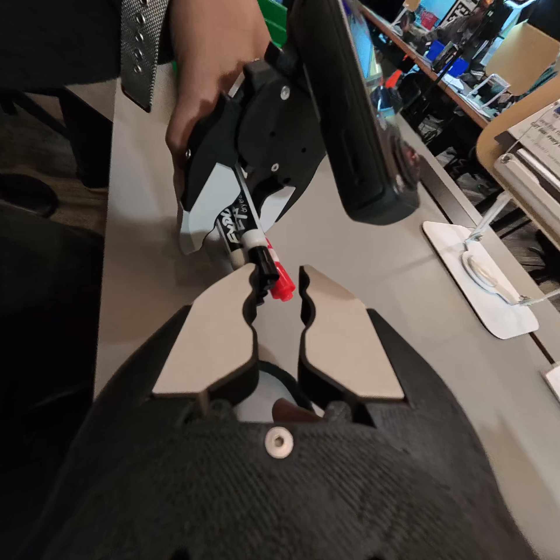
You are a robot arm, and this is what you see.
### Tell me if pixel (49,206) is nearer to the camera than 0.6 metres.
no

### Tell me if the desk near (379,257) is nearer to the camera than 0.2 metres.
no

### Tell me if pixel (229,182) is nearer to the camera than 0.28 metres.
yes

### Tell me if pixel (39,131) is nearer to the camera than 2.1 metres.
yes

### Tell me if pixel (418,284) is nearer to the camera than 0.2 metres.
no

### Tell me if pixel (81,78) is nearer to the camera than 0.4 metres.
yes

